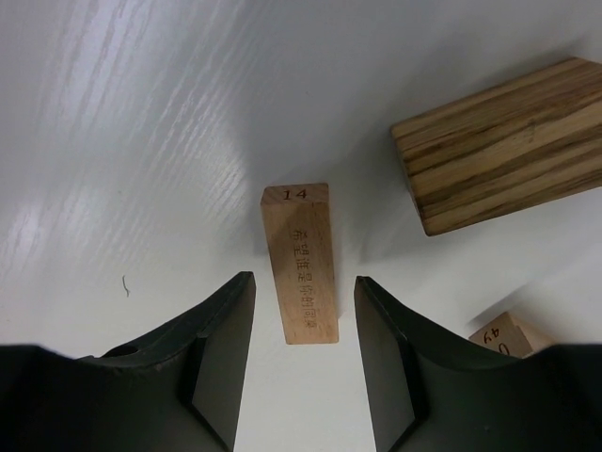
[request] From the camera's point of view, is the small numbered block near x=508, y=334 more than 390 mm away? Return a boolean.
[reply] False
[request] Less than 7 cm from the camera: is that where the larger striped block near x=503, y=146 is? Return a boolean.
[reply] False
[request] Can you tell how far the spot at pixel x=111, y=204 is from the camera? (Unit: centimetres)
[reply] 14.8 cm.
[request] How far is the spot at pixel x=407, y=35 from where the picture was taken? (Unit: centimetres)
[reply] 11.0 cm.
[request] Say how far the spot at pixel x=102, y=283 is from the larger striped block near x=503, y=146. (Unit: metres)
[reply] 0.174 m.
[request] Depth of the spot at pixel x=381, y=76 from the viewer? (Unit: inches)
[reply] 4.6 in.
